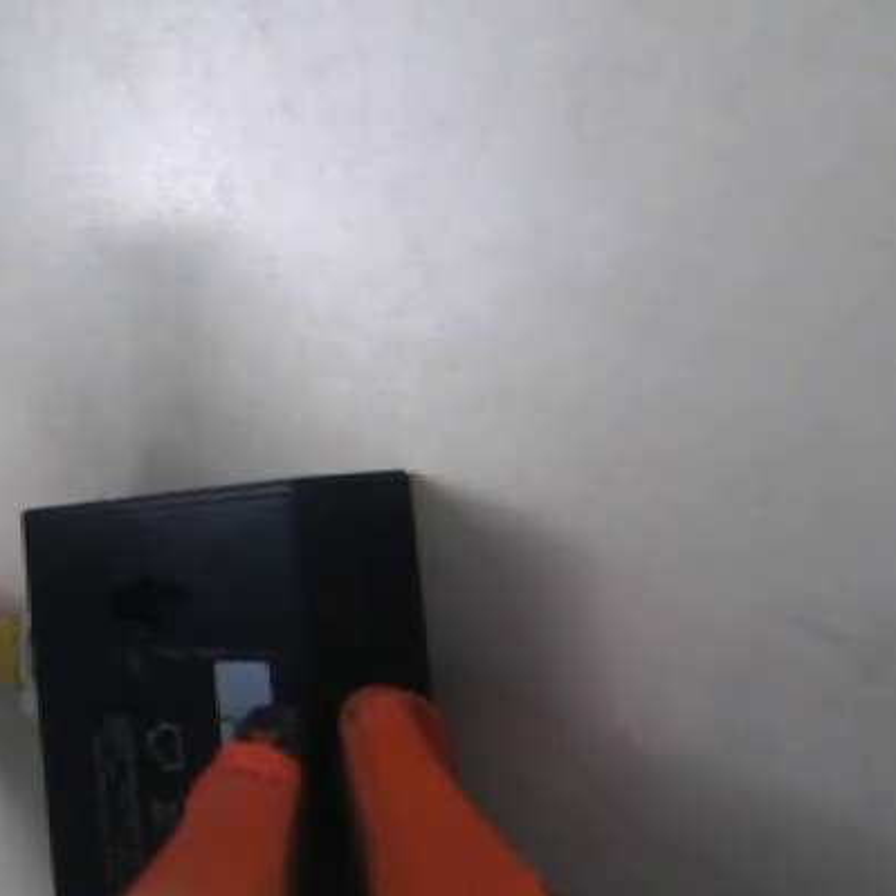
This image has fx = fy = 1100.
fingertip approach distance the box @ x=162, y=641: 0.012 metres
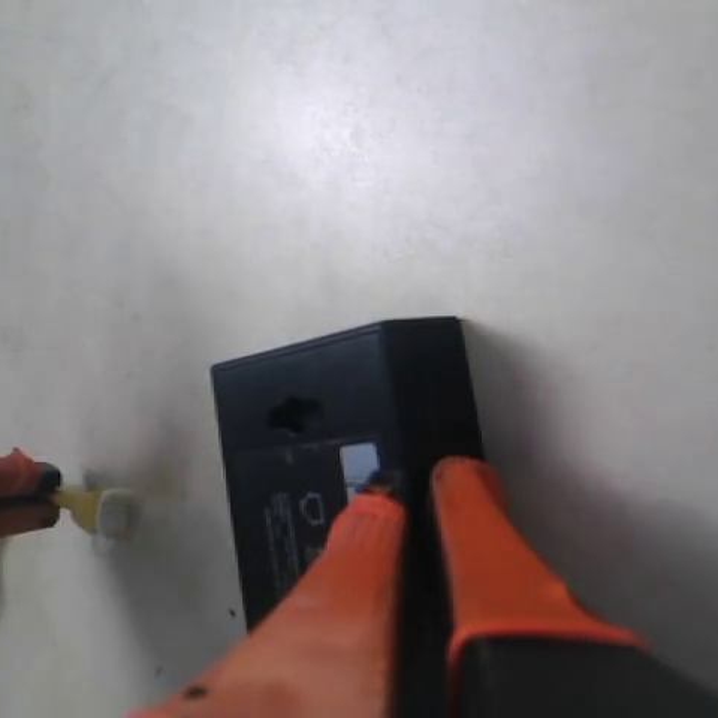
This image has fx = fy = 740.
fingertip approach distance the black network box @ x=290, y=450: 0.014 metres
